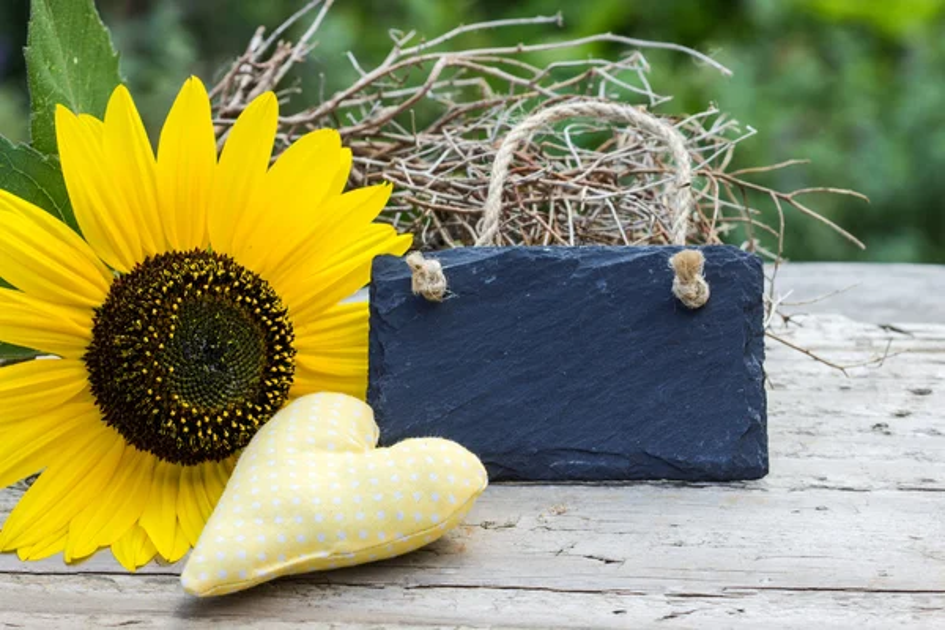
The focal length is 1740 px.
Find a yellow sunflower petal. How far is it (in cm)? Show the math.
Location: (186, 167)
Endpoints: (183, 249), (191, 77)
Span in pixels = √((191 − 183)² + (249 − 77)²) = 172 px
Actual span ≈ 4.4 cm
Depth = focal length × actual span ÷ span in pixels = 1740 × 4.4 ÷ 172 = 44.5 cm
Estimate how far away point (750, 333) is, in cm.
47.6
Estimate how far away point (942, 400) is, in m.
0.540
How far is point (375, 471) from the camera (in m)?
0.421
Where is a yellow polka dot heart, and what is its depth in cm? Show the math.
Location: (329, 498)
Endpoints: (197, 542), (471, 454)
Span in pixels = √((471 − 197)² + (542 − 454)²) = 288 px
Actual span ≈ 6.9 cm
Depth = focal length × actual span ÷ span in pixels = 1740 × 6.9 ÷ 288 = 41.7 cm
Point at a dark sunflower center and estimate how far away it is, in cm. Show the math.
Location: (189, 356)
Endpoints: (155, 454), (227, 257)
Span in pixels = √((227 − 155)² + (454 − 257)²) = 210 px
Actual span ≈ 5.4 cm
Depth = focal length × actual span ÷ span in pixels = 1740 × 5.4 ÷ 210 = 44.7 cm
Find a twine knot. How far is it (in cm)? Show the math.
Location: (689, 277)
Endpoints: (685, 249), (695, 307)
Span in pixels = √((695 − 685)² + (307 − 249)²) = 59 px
Actual span ≈ 1.6 cm
Depth = focal length × actual span ÷ span in pixels = 1740 × 1.6 ÷ 59 = 47.2 cm
